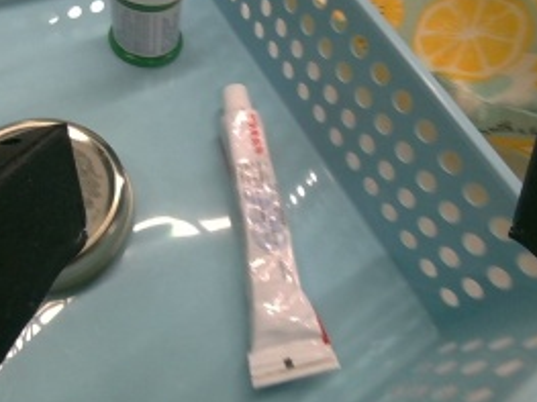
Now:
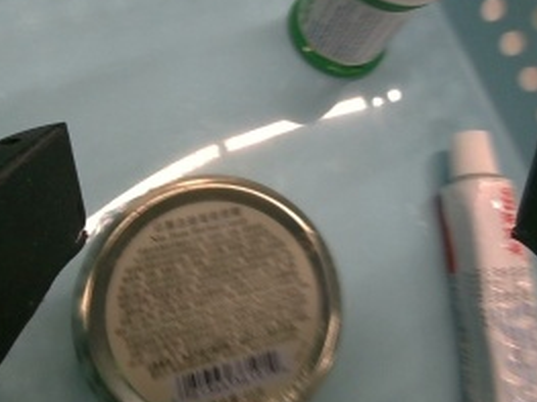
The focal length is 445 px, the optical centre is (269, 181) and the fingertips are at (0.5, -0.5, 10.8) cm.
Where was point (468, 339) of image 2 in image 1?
[237, 216]
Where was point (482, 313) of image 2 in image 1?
[238, 192]
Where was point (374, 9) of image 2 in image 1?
[139, 11]
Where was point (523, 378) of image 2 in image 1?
[268, 228]
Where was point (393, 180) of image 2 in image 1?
[187, 127]
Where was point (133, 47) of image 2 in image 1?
out of view
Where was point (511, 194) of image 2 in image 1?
[255, 117]
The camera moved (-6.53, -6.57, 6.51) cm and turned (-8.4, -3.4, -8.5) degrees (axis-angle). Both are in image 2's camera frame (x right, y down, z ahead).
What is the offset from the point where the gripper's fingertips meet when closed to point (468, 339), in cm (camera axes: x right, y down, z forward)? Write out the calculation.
Match in image 1: (237, 216)
Lens distortion: small
With the camera's turn undone = (237, 216) rotated by (8.4, 3.4, 8.5) degrees = (263, 148)
Parallax in x = 263 - 468 = -205 px
Pixels from centre = 263 - 269 = -6 px
Depth = (focal length * move right - pixels from centre * move ahead) / parallax = (445 * (-6.53) - (-6) * 6.51) / (-205) = (-2905.85 - (-39.06)) / (-205) = -2866.79 / (-205) = 14.0 cm
Right of the camera = (x - centre x) * depth / focal length = (468 - 269) * 14.0 / 445 = 6.3 cm
Down from the camera = (y - centre y) * depth / focal length = (339 - 181) * 14.0 / 445 = 5.0 cm
Offset = (right, down, depth) - fingertips = (6.3, 5.0, 14.0) - (0.5, -0.5, 10.8) = (5.8, 5.5, 3.2) cm
Would the fingertips close on that exact spot? no
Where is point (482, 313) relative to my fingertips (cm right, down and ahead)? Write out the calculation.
Match in image 1: (238, 192)
Lens distortion: small
With the camera's turn undone = (238, 192) rotated by (8.4, 3.4, 8.5) degrees = (268, 124)
Parallax in x = 268 - 482 = -214 px
Pixels from centre = 268 - 269 = -1 px
Depth = (focal length * move right - pixels from centre * move ahead) / parallax = (445 * (-6.53) - (-1) * 6.51) / (-214) = (-2905.85 - (-6.51)) / (-214) = -2899.34 / (-214) = 13.5 cm
Right of the camera = (x - centre x) * depth / focal length = (482 - 269) * 13.5 / 445 = 6.5 cm
Down from the camera = (y - centre y) * depth / focal length = (313 - 181) * 13.5 / 445 = 4.0 cm
Offset = (right, down, depth) - fingertips = (6.5, 4.0, 13.5) - (0.5, -0.5, 10.8) = (6.0, 4.5, 2.7) cm
Would the fingertips close on that exact spot? no
